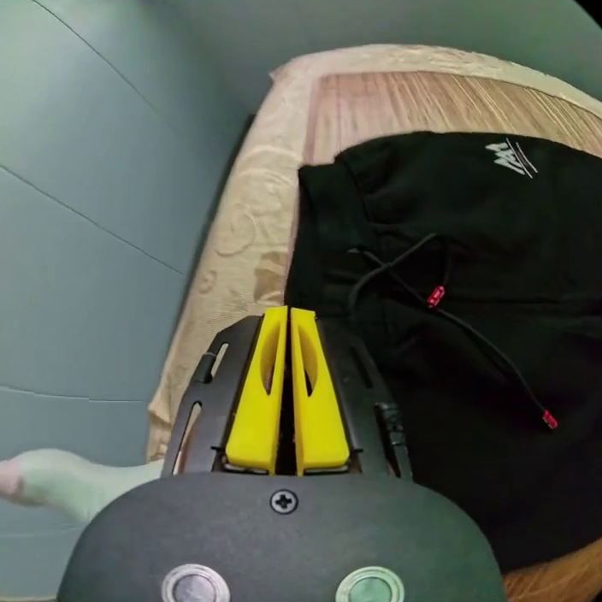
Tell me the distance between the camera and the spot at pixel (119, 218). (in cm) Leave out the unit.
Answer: 71.7
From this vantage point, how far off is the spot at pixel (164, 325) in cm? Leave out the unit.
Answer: 98.4
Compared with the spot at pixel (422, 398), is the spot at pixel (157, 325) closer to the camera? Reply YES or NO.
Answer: NO
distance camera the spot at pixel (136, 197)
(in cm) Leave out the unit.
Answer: 77.4
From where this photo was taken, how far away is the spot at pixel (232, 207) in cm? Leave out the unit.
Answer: 29.7
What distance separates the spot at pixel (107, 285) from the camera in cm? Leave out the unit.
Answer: 69.9
